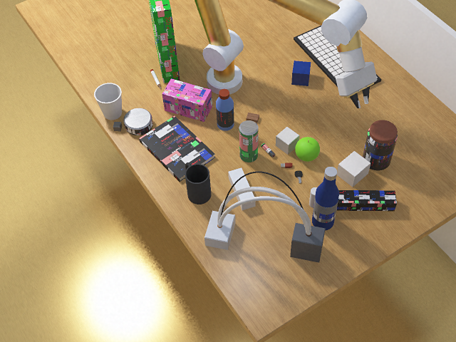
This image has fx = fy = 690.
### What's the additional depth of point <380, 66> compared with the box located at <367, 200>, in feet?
about 1.1 feet

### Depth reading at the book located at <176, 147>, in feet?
about 6.6 feet

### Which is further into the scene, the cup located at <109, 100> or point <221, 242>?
the cup located at <109, 100>

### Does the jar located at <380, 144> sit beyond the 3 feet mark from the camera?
yes

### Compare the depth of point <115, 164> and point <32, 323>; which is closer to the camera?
point <32, 323>

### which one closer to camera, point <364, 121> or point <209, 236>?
point <209, 236>

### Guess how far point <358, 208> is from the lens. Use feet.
about 6.1 feet

